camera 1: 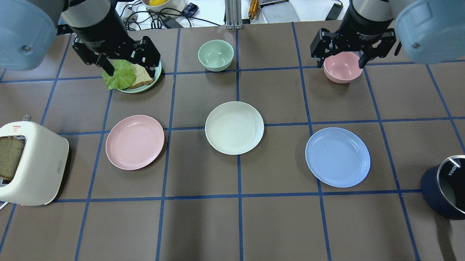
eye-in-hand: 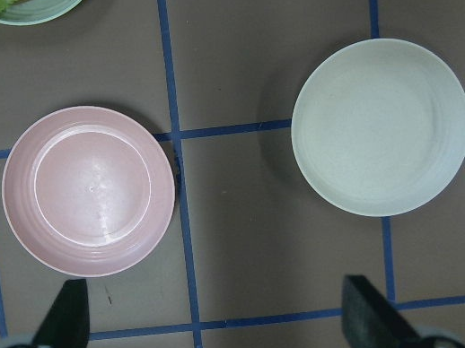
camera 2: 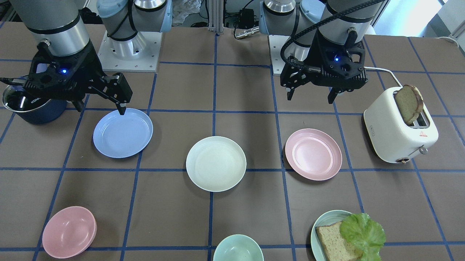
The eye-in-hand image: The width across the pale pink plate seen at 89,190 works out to 0.20 m.
